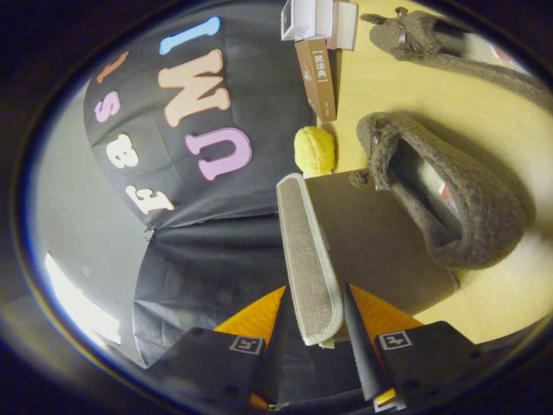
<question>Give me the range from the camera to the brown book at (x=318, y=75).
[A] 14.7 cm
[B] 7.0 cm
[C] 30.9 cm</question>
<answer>C</answer>
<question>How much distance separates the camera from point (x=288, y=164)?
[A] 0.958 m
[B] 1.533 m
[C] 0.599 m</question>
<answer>A</answer>
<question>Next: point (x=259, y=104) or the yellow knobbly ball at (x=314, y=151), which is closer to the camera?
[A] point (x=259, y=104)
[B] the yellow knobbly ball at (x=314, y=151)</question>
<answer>B</answer>
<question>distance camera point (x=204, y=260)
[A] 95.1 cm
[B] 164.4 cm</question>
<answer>A</answer>
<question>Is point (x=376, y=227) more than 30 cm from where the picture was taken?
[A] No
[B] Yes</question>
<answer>A</answer>
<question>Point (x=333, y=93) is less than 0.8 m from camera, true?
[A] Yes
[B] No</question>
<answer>A</answer>
